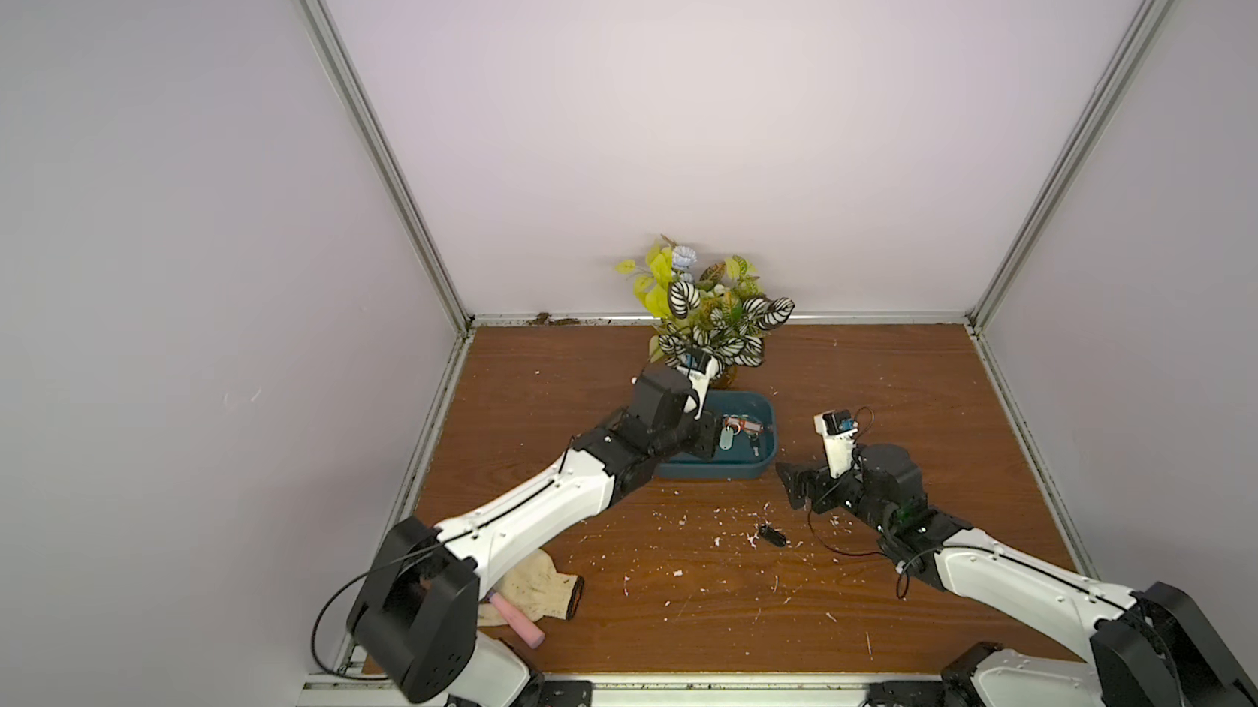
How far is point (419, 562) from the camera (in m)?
0.462
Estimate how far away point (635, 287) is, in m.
1.003
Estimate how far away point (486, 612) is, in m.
0.840
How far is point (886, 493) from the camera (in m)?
0.667
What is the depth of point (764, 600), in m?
0.852
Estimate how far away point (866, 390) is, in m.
1.117
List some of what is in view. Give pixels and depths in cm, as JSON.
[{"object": "black head key", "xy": [769, 534], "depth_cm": 90.9}]
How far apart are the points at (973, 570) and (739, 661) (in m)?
0.388
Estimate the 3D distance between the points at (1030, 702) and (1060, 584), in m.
0.170
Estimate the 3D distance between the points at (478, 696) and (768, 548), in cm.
48.3
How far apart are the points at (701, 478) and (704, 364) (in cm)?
32.0
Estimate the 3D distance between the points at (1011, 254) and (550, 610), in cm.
109.3
